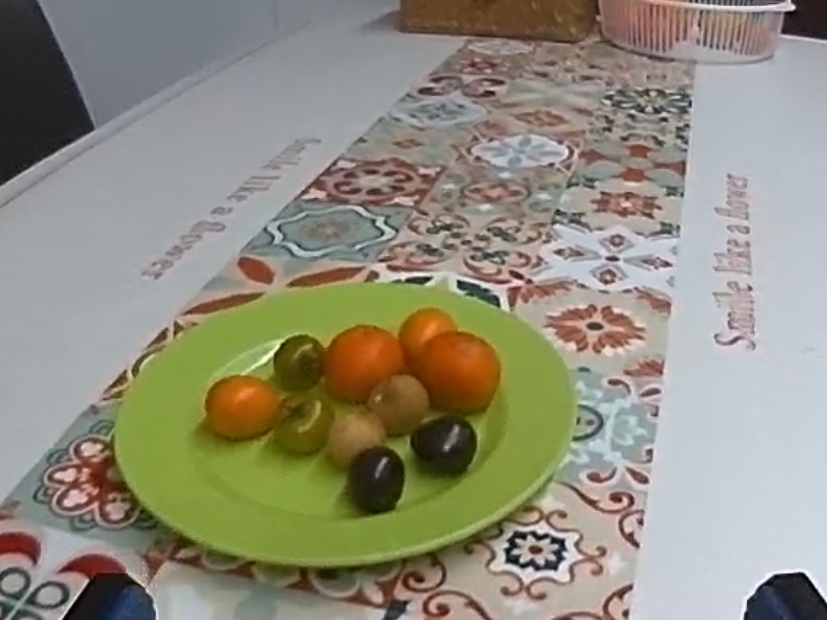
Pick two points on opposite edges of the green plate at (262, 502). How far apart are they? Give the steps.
True size ≈ 21.5 cm
Edges: (118, 463), (573, 387)
Size in the image = √((573 - 118)² + (463 - 387)²) = 461 px
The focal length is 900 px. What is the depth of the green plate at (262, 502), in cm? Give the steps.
Depth = focal length × true size / size in the image = 900 × 21.5 / 461 = 42.0 cm
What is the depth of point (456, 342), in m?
0.42
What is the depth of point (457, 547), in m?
0.36
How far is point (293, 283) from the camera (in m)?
0.56
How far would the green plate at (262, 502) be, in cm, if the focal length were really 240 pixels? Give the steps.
Depth = focal length × true size / size in the image = 240 × 21.5 / 461 = 11.2 cm
